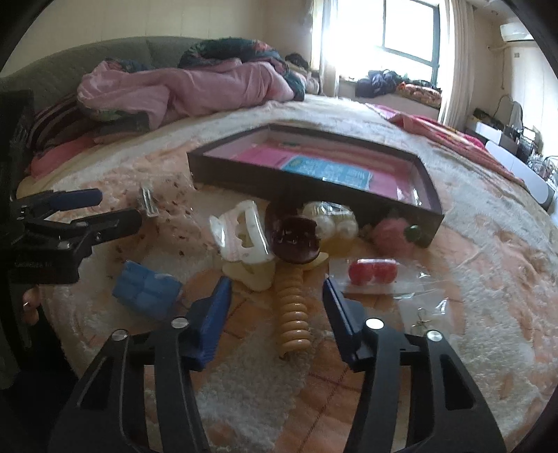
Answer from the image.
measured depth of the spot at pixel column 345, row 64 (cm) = 219
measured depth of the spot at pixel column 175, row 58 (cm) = 102
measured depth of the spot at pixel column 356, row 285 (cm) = 13
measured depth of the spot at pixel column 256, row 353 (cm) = 10
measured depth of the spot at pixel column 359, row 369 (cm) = 6
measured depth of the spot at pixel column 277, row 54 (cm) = 107
